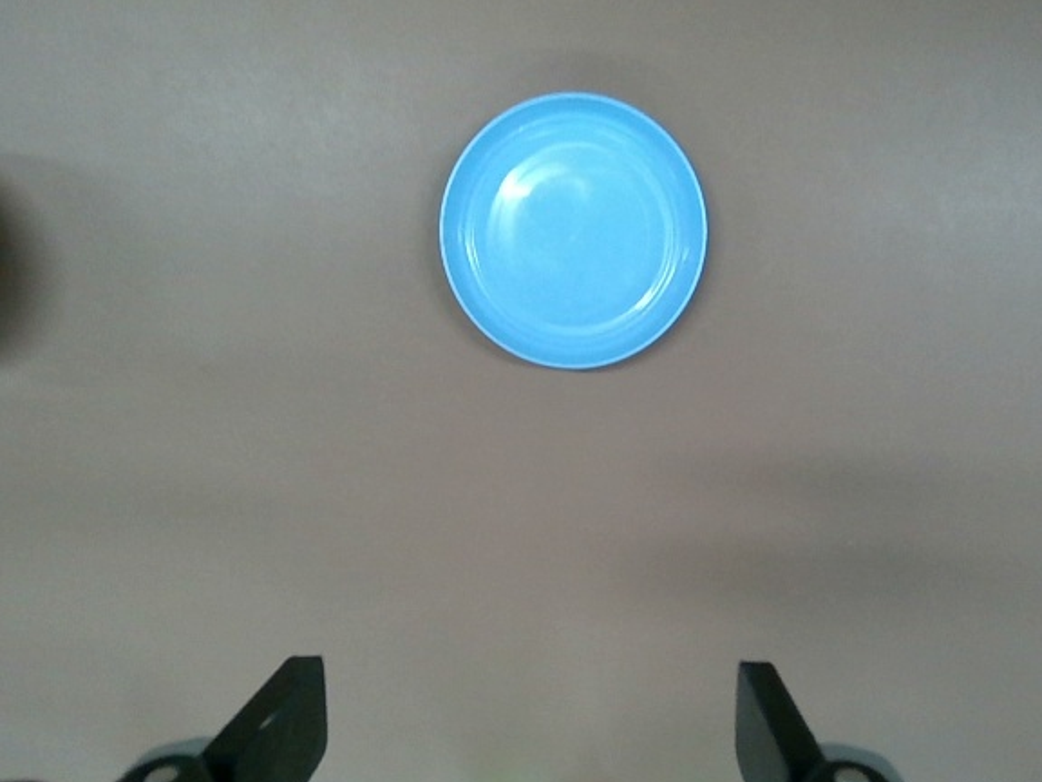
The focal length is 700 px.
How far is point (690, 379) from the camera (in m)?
0.566
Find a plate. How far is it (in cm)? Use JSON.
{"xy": [574, 228], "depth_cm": 53.5}
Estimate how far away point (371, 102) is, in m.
0.522
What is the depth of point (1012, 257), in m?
0.546
